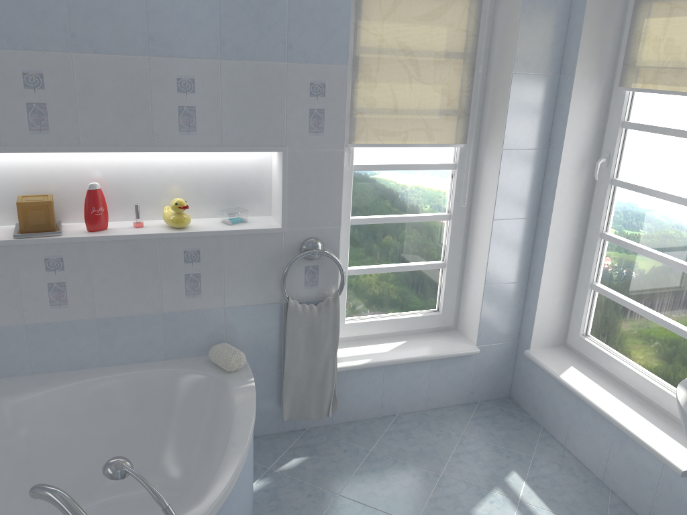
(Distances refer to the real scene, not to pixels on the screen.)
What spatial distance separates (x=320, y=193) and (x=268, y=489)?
1.24m

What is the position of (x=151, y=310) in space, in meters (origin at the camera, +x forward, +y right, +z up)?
(2.42, -0.78, -0.21)

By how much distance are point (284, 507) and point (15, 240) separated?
1439 mm

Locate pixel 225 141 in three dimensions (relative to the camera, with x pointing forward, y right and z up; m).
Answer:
(2.30, -0.46, 0.45)

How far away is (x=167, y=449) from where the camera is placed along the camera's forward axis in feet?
7.92

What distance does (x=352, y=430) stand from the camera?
286cm

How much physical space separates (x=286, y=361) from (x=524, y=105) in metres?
1.57

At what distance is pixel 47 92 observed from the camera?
206 centimetres

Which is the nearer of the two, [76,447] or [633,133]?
[76,447]

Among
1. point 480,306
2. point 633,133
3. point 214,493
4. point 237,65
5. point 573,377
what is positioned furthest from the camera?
point 480,306

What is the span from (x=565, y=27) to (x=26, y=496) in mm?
2873

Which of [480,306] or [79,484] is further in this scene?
[480,306]

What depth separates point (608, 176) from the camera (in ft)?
8.88

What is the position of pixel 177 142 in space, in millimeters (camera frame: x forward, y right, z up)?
(2249, -628, 435)

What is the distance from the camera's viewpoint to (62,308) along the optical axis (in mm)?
2307

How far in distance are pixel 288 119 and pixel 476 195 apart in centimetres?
108

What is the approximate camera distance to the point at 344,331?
297 cm

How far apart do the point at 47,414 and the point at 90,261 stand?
1.94ft

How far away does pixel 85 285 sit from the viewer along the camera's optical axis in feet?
7.57

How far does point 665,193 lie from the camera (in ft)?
7.97

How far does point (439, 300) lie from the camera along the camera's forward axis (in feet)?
10.2

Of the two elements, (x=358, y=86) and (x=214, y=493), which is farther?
(x=358, y=86)

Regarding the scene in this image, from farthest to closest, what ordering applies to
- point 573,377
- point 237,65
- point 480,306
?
point 480,306
point 573,377
point 237,65
